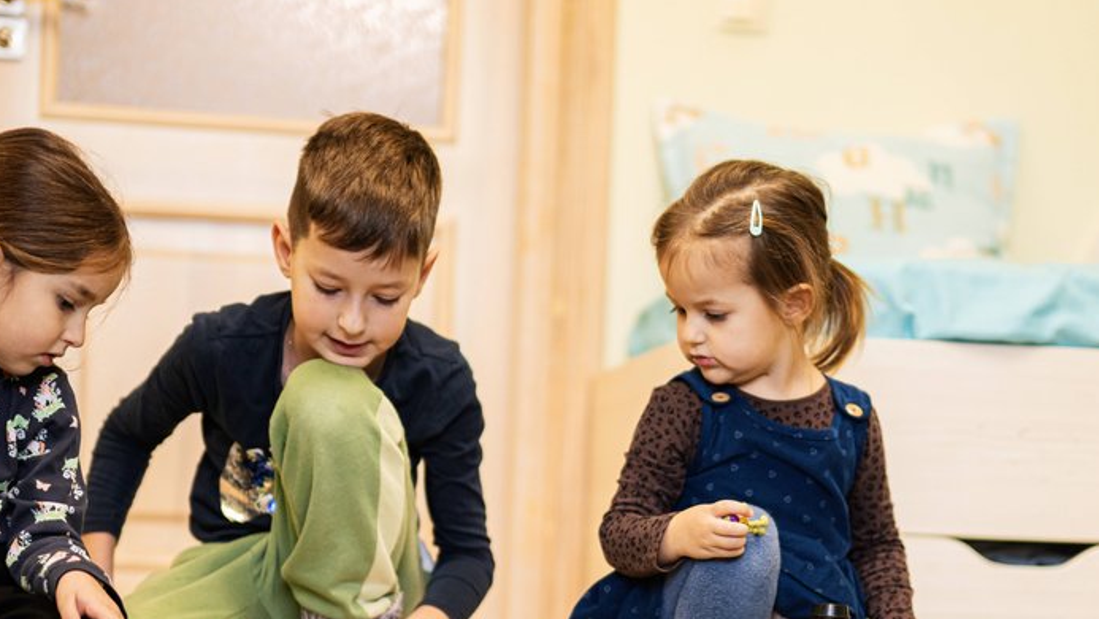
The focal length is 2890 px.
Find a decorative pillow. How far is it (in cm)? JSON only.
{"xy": [871, 180], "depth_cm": 436.4}
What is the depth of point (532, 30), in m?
4.389
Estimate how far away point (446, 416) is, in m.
3.224
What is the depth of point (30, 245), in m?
2.864
